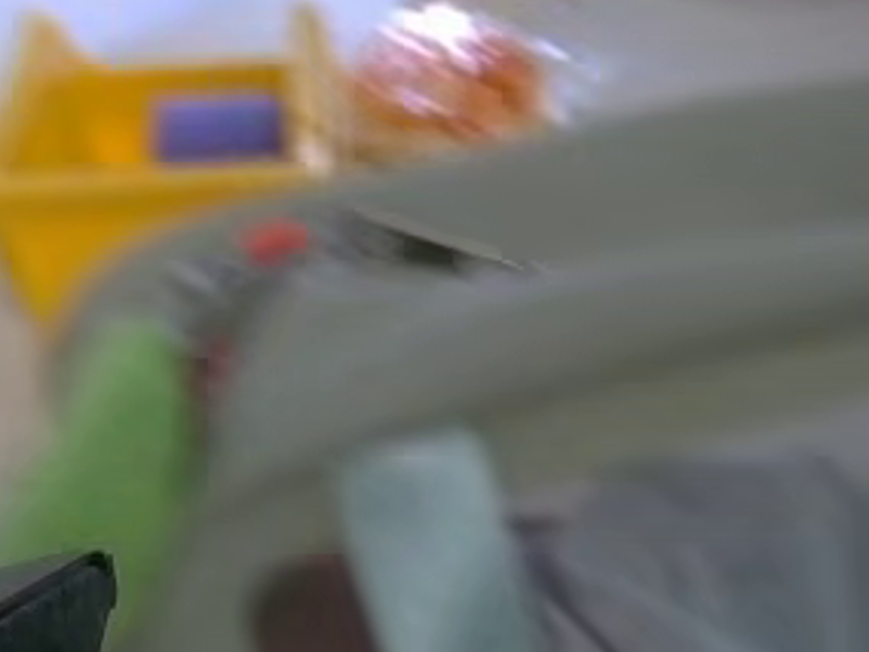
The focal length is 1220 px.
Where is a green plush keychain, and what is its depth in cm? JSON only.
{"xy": [108, 488], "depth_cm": 18.7}
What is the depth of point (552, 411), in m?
0.204
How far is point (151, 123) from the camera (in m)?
0.488
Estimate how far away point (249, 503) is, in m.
0.193
